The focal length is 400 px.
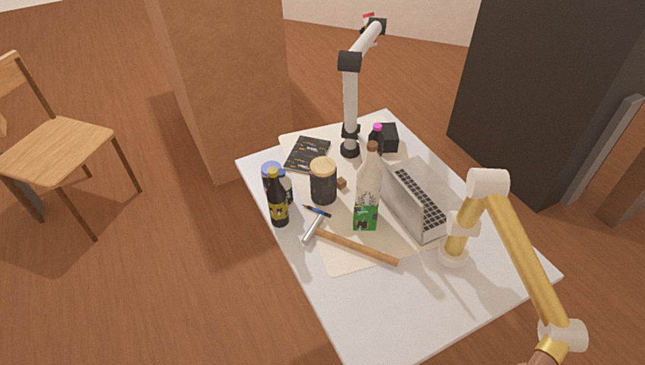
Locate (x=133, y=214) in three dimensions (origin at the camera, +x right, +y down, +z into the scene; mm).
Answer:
(-1087, 181, 2317)

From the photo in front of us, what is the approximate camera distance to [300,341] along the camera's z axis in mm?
1793

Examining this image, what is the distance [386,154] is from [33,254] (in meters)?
1.94

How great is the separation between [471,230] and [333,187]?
44.0 centimetres

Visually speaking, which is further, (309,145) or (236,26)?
(236,26)

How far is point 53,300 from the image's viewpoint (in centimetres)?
195.1

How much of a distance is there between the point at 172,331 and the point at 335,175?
1160 millimetres

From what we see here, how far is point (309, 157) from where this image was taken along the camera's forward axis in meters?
1.49

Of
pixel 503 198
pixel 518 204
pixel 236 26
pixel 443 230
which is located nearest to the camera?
pixel 503 198

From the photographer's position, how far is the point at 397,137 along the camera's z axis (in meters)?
1.48

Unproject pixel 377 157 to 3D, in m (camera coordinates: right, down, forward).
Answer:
(0.163, -0.073, 1.194)

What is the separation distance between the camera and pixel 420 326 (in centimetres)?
105.6

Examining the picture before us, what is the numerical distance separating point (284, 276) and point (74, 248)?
115.3cm

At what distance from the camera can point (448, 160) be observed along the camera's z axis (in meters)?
2.58

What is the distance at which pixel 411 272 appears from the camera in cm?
116.7

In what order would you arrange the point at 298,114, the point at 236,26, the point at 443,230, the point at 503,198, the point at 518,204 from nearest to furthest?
1. the point at 503,198
2. the point at 443,230
3. the point at 236,26
4. the point at 518,204
5. the point at 298,114

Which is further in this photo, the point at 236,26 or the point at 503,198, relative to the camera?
the point at 236,26

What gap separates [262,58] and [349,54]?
102.5 cm

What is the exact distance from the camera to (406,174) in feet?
4.65

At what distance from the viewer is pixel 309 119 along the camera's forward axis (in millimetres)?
2892

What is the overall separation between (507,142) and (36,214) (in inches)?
104.56

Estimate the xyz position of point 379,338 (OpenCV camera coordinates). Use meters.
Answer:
(0.148, 0.402, 1.036)

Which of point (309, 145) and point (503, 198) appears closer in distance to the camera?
point (503, 198)
